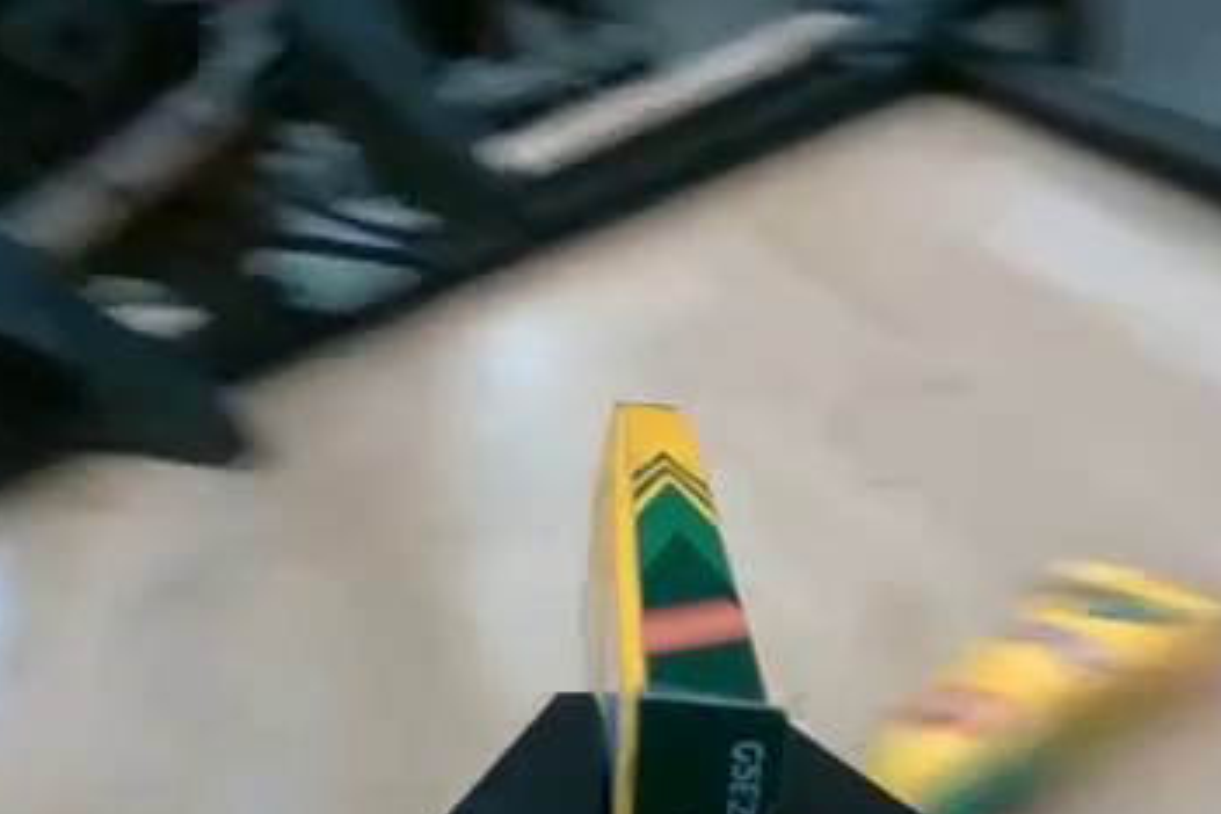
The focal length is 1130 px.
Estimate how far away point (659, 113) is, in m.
0.615
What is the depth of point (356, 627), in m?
0.385
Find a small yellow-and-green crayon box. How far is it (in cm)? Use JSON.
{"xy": [1114, 631], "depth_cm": 25.4}
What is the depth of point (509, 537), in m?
0.395
